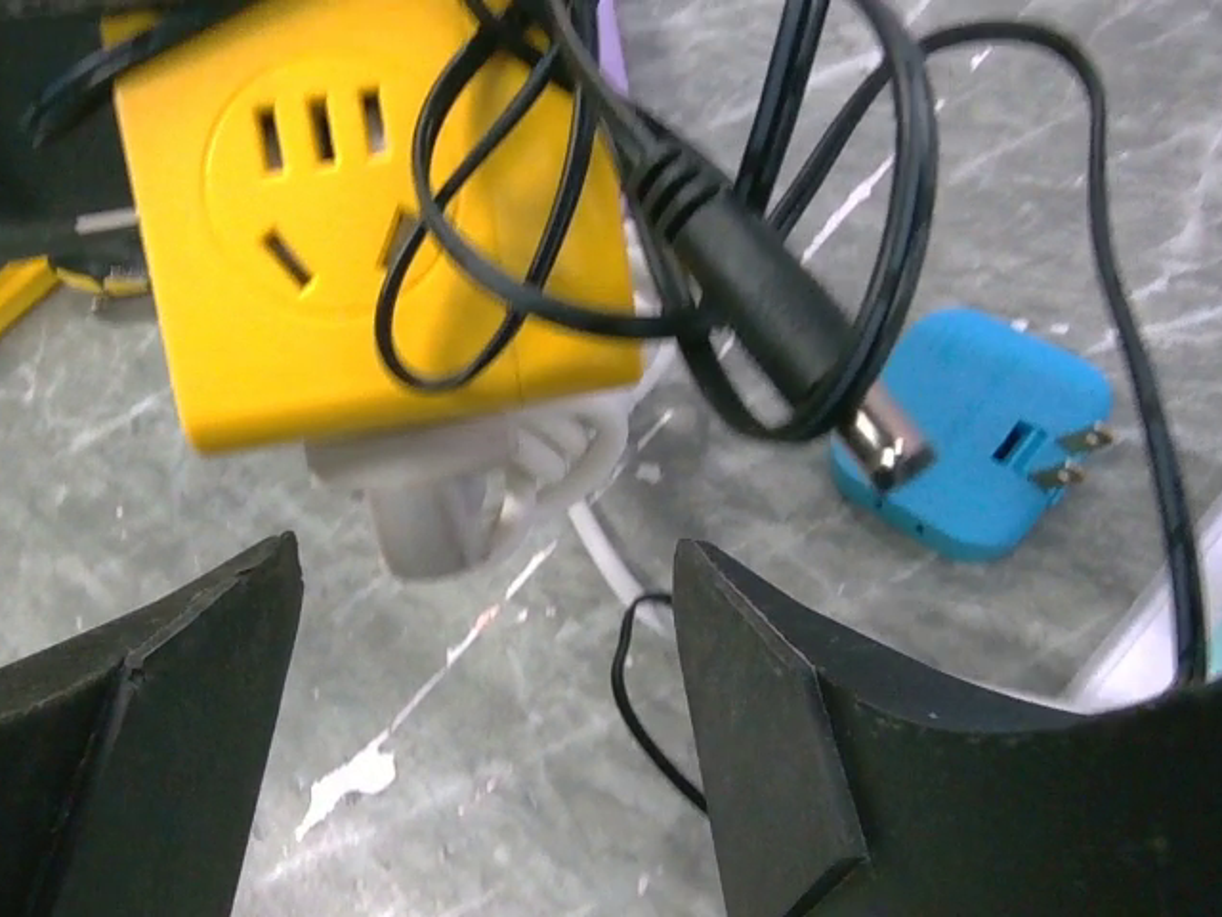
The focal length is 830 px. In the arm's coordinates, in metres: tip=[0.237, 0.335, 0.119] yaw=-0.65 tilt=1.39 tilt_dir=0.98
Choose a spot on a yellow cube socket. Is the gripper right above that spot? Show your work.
Yellow cube socket: at (266, 119)
Spot straight below the gripper: (489, 558)
Gap right in the image ≈ -0.001 m
Gap up in the image ≈ 0.027 m
Image right, in the arm's axes = (cos(yaw), sin(yaw)) = (cos(-0.65), sin(-0.65)) = (0.796, -0.605)
Image up, in the arm's axes = (-sin(yaw), cos(yaw)) = (0.605, 0.796)
Move = gap right × image right + gap up × image up = -0.001 × (0.796, -0.605) + 0.027 × (0.605, 0.796) = (0.016, 0.022) m
Target = tip + move = (0.237, 0.335) + (0.016, 0.022) = (0.253, 0.357) m
Distance to move = √(0.016² + 0.022²) = 0.027 m
Lined up (within 0.02 m)? 0.027 ≥ 0.02, so no
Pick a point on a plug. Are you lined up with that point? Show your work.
Plug: at (1009, 402)
Spot straight below the gripper: (489, 558)
Gap right in the image ≈ 0.117 m
Gap up in the image ≈ 0.068 m
Image right, in the arm's axes = (cos(yaw), sin(yaw)) = (cos(-0.65), sin(-0.65)) = (0.796, -0.605)
Image up, in the arm's axes = (-sin(yaw), cos(yaw)) = (0.605, 0.796)
Move = gap right × image right + gap up × image up = 0.117 × (0.796, -0.605) + 0.068 × (0.605, 0.796) = (0.134, -0.017) m
Target = tip + move = (0.237, 0.335) + (0.134, -0.017) = (0.371, 0.318) m
Distance to move = √(0.134² + (-0.017)²) = 0.135 m
Lined up (within 0.02 m)? 0.135 ≥ 0.02, so no
